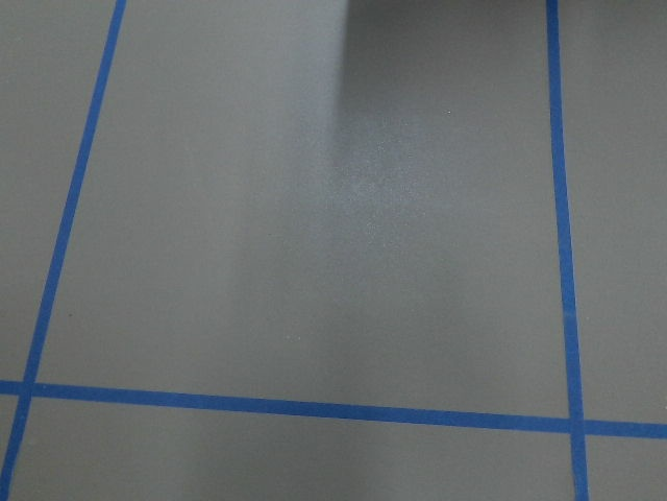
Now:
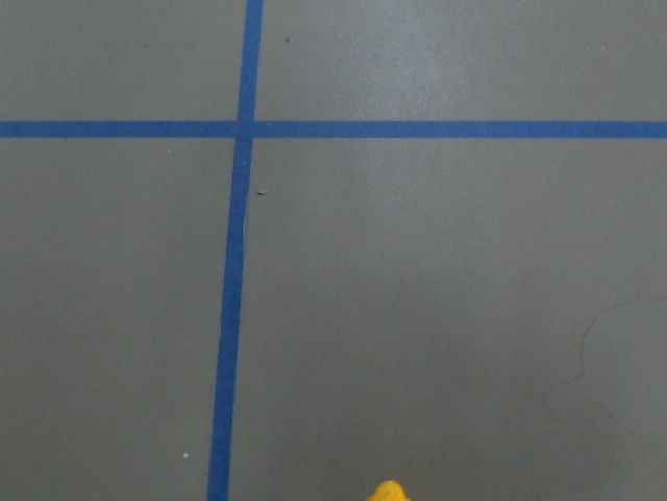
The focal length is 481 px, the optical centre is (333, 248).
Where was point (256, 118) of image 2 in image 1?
[39, 379]
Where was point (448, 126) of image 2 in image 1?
[177, 396]
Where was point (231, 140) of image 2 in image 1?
[18, 396]
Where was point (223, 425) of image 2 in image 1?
out of view
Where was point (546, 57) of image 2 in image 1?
[259, 342]
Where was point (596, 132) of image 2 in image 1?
[284, 408]
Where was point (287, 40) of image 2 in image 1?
[72, 315]
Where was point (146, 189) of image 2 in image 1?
out of view
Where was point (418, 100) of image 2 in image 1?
[159, 373]
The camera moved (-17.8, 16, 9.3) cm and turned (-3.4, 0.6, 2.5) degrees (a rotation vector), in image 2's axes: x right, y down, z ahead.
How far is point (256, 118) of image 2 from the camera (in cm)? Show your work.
Same point in image 1: (39, 379)
Lens distortion: small
With the camera's turn undone = (39, 379) rotated by (3.4, -0.6, -2.5) degrees = (42, 362)
Disparity in y = 362 − 118 = 244 px
Pixels from centre = 362 − 248 = 114 px
Depth = (focal length × move down − pixels from centre × move ahead) / disparity = (481 × 16 − 114 × 9.3) / 244 = (7696 − 1060.2) / 244 = 6635.8 / 244 = 27.2 cm
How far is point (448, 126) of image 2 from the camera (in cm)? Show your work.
Same point in image 1: (177, 396)
Lens distortion: small
With the camera's turn undone = (177, 396) rotated by (3.4, -0.6, -2.5) degrees = (180, 372)
Disparity in x = 180 − 448 = -268 px
Pixels from centre = 180 − 333 = -153 px
Depth = (focal length × move right − pixels from centre × move ahead) / disparity = (481 × (-17.8) − (-153) × 9.3) / (-268) = (-8561.8 − (-1422.9)) / (-268) = -7138.9 / (-268) = 26.6 cm
